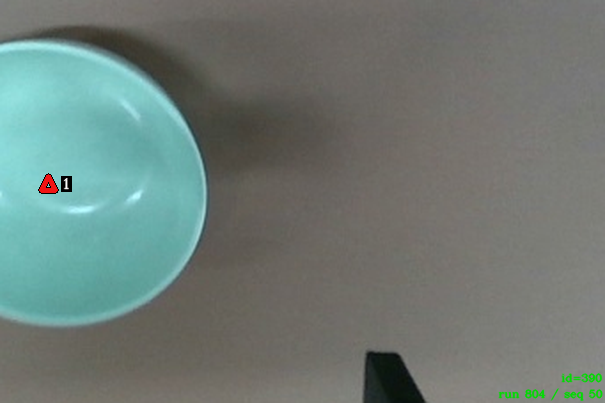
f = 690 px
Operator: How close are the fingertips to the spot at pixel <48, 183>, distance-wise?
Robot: about 7 in
